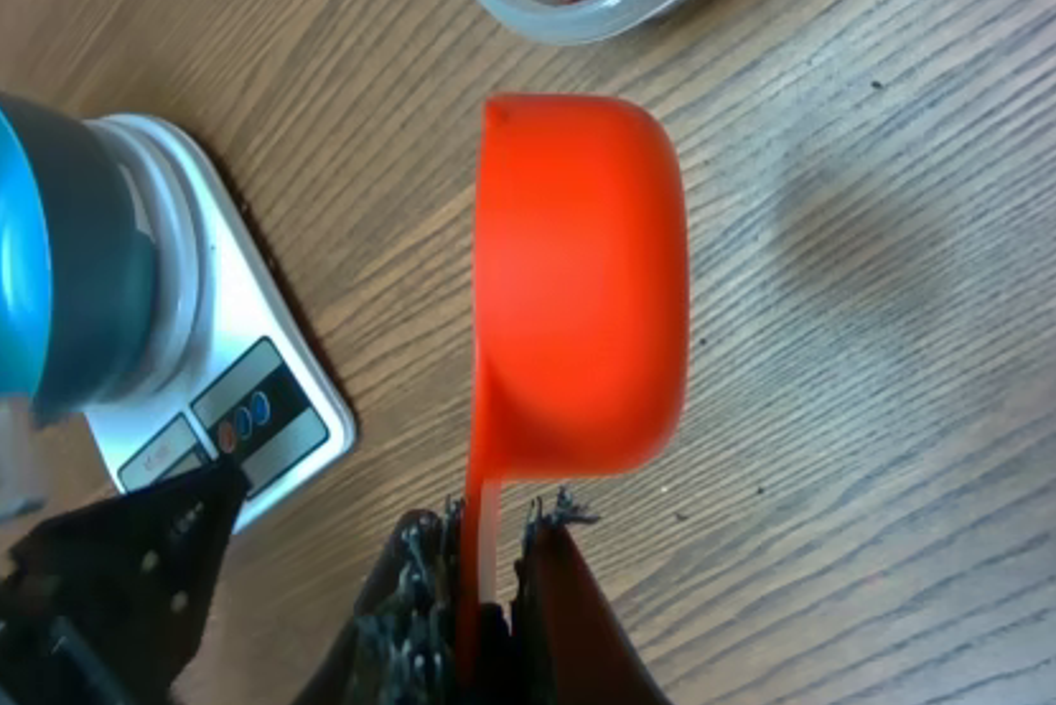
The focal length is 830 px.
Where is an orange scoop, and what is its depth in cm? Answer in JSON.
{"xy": [581, 207], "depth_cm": 9.3}
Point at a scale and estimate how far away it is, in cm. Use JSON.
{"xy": [225, 395], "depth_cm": 38.8}
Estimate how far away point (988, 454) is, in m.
0.249
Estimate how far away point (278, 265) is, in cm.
39.6
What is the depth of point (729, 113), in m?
0.285
